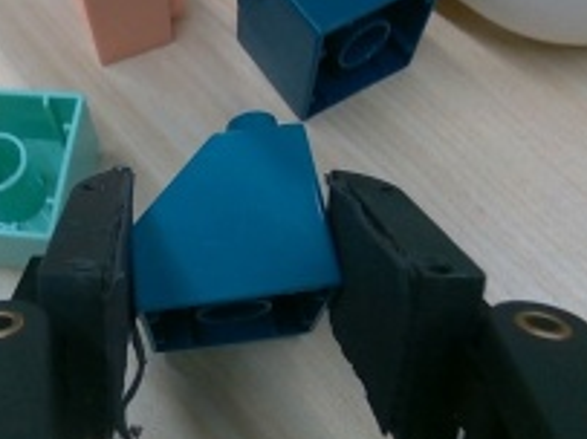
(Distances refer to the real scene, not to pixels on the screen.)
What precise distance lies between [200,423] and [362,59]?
0.08 meters

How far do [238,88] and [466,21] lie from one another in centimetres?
6.0

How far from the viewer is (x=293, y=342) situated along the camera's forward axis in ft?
0.42

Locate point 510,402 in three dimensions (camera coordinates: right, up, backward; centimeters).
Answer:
(1.9, -1.7, -6.4)

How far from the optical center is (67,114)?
4.84 inches

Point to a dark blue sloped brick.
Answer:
(229,229)

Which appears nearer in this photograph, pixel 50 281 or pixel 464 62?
pixel 50 281

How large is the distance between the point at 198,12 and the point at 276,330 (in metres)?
0.09

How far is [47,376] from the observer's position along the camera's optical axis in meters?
0.06

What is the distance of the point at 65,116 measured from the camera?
12.5cm

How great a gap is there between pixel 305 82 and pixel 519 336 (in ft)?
0.26

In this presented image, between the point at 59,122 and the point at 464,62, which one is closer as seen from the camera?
the point at 59,122

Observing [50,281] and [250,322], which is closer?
[50,281]

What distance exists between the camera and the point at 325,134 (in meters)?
0.15

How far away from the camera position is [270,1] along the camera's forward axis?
129 mm

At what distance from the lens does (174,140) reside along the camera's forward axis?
5.61 inches

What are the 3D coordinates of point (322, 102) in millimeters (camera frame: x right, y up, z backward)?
(6, 27, -146)

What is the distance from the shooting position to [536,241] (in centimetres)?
14.2
